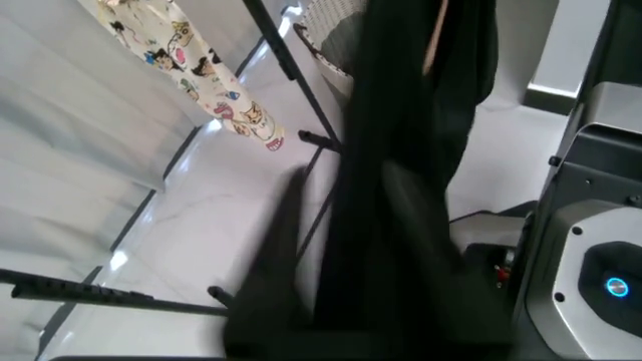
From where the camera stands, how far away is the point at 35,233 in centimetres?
123.5

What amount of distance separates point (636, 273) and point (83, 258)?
1.71 m

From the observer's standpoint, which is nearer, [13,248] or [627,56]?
[627,56]

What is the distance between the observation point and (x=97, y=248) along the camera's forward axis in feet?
4.69

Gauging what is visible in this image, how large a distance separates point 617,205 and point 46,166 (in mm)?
1586

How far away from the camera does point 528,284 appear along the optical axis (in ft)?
0.93

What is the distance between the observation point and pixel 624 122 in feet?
0.93

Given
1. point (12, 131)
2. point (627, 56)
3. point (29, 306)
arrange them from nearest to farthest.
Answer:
point (627, 56)
point (12, 131)
point (29, 306)

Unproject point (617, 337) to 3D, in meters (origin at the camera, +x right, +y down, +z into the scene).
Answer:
(0.222, 0.116, 0.241)

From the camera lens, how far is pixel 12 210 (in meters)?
1.16

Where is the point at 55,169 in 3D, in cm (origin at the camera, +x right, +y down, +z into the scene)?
(-101.5, -5.0, 123.1)

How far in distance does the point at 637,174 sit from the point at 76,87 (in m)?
1.54

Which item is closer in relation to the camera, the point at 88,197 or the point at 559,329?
the point at 559,329

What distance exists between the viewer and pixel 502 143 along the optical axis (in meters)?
1.12

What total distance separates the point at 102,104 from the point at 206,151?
463 mm

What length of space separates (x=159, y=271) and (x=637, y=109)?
4.996ft

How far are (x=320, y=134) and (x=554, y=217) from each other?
1143 mm

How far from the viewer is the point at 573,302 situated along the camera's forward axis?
0.26 metres

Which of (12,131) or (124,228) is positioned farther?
(124,228)

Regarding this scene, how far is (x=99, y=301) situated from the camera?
0.65 metres

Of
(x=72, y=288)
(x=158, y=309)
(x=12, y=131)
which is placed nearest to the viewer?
(x=72, y=288)

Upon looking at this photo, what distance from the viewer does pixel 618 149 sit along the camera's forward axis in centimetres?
29.2

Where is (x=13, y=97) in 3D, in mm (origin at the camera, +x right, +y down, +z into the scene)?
(-1017, -284, 1062)
